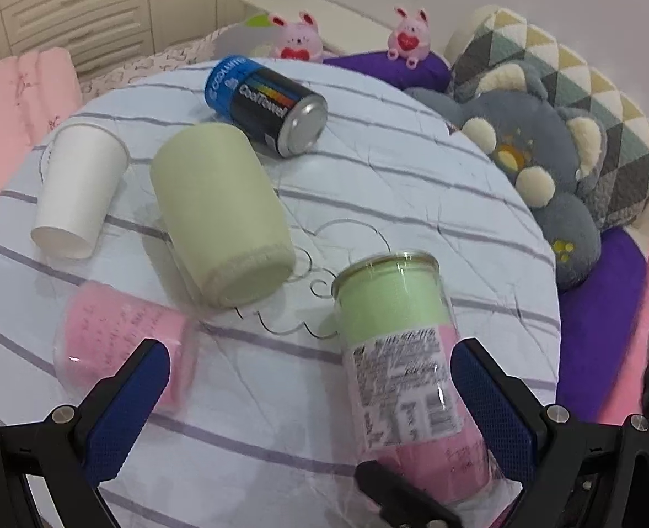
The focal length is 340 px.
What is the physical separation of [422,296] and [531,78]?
0.792 metres

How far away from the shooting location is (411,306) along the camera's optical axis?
6.38 inches

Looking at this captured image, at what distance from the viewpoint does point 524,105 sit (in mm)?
630

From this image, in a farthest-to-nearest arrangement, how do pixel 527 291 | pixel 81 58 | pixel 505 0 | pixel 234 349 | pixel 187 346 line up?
pixel 81 58 → pixel 505 0 → pixel 527 291 → pixel 234 349 → pixel 187 346

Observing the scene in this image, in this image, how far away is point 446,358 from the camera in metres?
0.150

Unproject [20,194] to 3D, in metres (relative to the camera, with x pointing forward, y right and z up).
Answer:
(0.226, -0.296, 0.062)

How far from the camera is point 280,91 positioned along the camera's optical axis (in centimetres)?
25.6

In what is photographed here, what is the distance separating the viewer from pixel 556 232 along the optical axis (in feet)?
1.986

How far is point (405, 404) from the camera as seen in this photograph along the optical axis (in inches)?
5.59

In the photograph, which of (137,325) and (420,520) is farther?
(137,325)

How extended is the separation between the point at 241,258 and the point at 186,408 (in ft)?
0.314

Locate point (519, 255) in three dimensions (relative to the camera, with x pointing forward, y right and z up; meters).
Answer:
(0.275, 0.179, 0.005)

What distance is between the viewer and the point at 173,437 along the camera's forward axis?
0.534 ft

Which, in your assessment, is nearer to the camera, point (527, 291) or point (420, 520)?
point (420, 520)

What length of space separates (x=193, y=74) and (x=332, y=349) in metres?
0.362

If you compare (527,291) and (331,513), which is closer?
(331,513)

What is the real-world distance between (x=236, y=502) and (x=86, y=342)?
11.6 cm

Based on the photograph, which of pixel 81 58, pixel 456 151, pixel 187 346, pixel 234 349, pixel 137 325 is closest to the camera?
pixel 137 325

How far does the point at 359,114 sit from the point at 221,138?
0.204 metres

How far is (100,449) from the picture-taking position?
0.061 meters

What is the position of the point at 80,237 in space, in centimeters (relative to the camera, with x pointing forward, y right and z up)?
(18.5, -16.4, 1.5)

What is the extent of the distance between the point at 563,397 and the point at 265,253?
1.523 ft

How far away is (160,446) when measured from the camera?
158 millimetres
